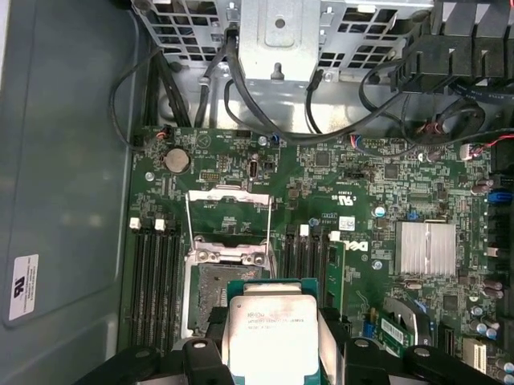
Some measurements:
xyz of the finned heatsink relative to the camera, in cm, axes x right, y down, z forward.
(13.7, 4.1, 25.3)
